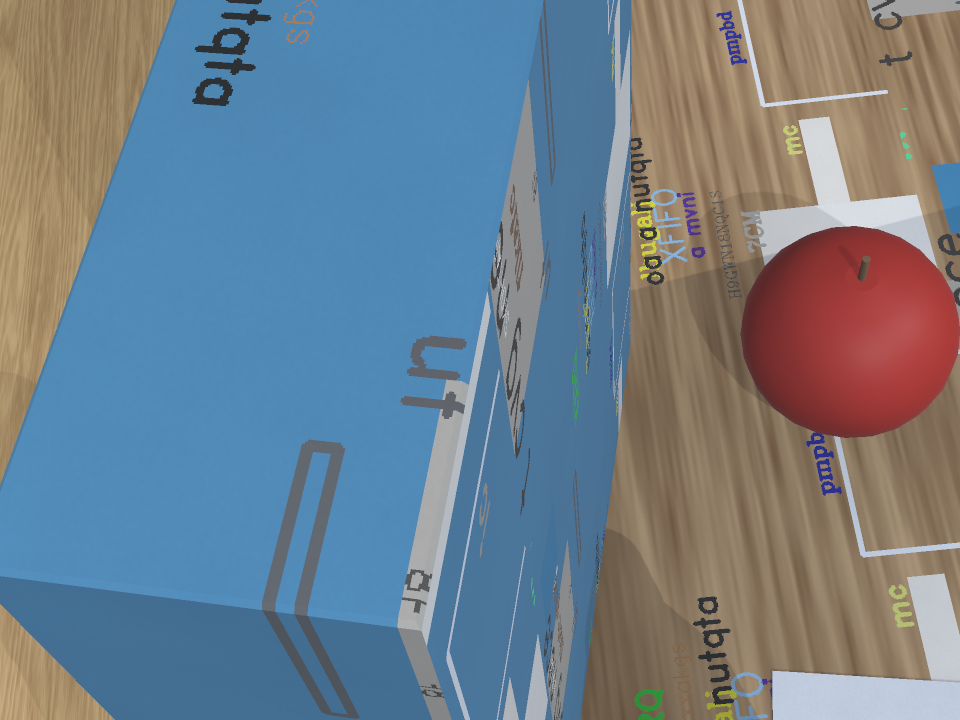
Which is further into the scene, the spot at (70, 485) or the spot at (1, 463)?
spot at (1, 463)

Report the depth value at the spot at (219, 596). I need it in inches. Number only.
6.7

is the spot at (535, 281) further away than 5.6 inches from cam
Return a boolean.
True

Compute the depth of the spot at (284, 615) in camera coordinates. I need it in inches. Number only.
6.7

Find the depth of the spot at (187, 527). I need it in inches. Number only.
6.9

